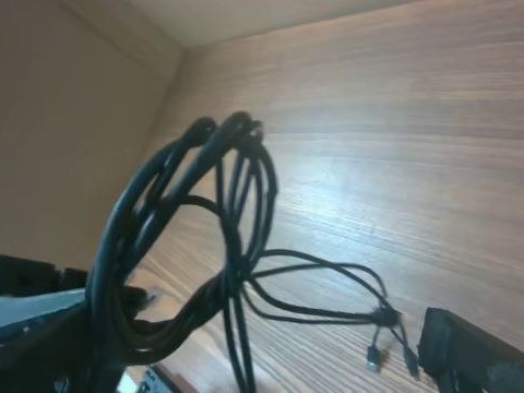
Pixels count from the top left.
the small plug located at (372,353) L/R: right
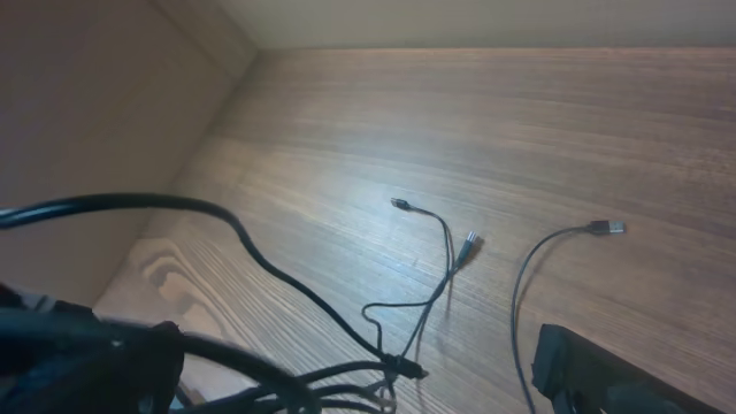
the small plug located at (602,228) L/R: right
